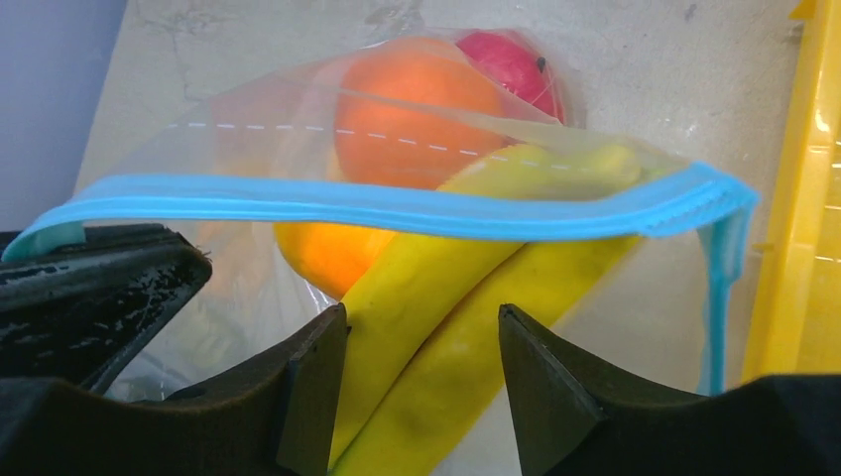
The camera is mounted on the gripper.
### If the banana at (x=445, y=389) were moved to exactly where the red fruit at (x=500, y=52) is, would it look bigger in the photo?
no

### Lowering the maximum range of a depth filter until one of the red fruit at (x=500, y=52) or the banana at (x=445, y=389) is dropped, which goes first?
the red fruit

